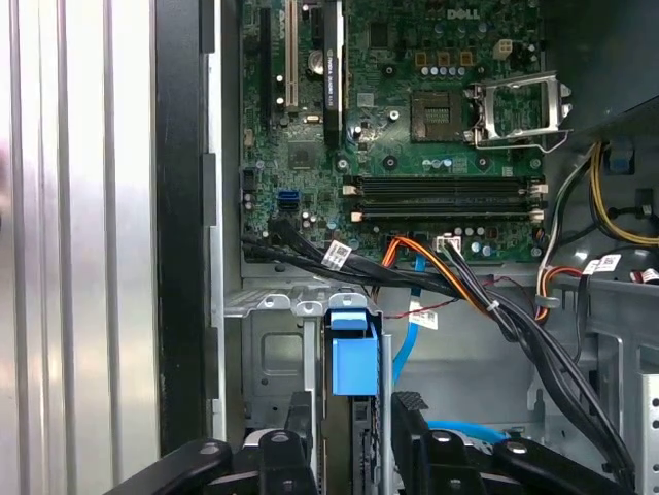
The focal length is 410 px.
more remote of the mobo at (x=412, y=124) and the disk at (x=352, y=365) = the mobo
